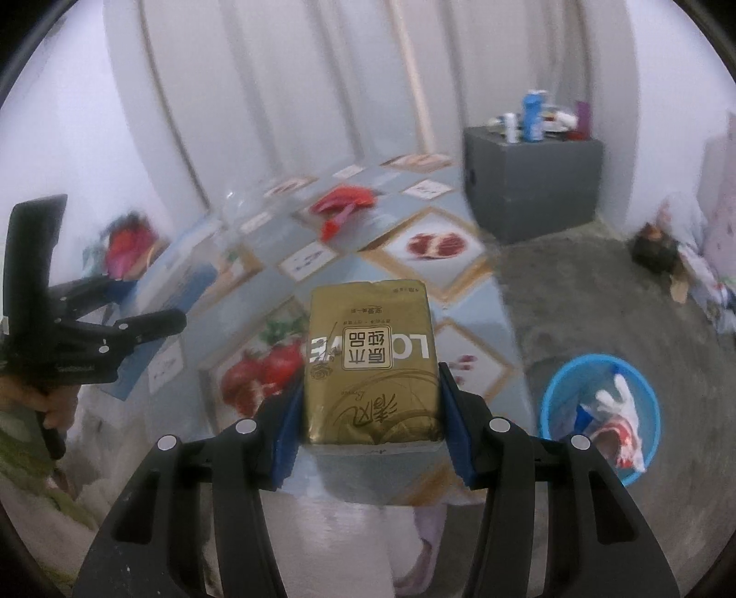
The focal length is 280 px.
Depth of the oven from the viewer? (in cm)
not in the image
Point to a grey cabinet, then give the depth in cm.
(534,184), 82.5 centimeters
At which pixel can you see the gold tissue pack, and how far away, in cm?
(370,364), 10.1 centimeters
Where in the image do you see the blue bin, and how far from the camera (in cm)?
(598,414), 33.2 centimeters
